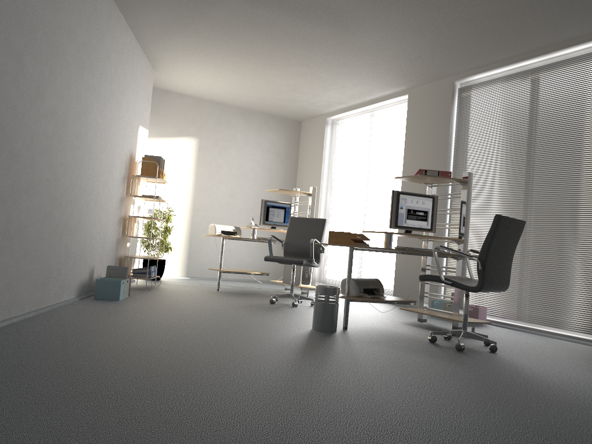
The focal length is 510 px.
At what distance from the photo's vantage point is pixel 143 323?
390cm

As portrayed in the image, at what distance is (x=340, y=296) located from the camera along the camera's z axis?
4.50 meters

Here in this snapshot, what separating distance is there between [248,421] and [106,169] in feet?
13.5

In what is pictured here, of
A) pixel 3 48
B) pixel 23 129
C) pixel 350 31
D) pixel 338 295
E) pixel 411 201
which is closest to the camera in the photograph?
pixel 3 48

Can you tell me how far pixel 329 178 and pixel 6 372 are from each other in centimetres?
693

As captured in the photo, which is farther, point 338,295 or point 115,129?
point 115,129

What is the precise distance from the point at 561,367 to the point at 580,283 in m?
1.69

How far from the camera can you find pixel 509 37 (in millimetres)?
5234

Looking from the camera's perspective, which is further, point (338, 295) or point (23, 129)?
point (338, 295)

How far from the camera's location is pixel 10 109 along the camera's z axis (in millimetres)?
3254

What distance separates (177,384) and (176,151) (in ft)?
20.9

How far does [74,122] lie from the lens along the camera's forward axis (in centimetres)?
439

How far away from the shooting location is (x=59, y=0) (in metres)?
3.85

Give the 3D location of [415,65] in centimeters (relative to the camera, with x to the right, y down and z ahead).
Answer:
(145, -190, 621)

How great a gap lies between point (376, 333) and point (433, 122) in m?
3.41

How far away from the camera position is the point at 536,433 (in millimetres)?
2114

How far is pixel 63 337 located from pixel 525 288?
4.48 m

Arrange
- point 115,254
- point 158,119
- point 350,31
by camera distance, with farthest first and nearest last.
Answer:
1. point 158,119
2. point 115,254
3. point 350,31

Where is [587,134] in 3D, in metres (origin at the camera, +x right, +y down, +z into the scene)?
(2.86, -0.86, 5.03)

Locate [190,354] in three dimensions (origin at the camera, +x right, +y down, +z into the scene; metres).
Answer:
(-0.62, 0.78, 3.02)

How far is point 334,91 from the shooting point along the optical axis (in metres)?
7.51

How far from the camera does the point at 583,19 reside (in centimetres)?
473

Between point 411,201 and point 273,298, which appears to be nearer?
point 411,201
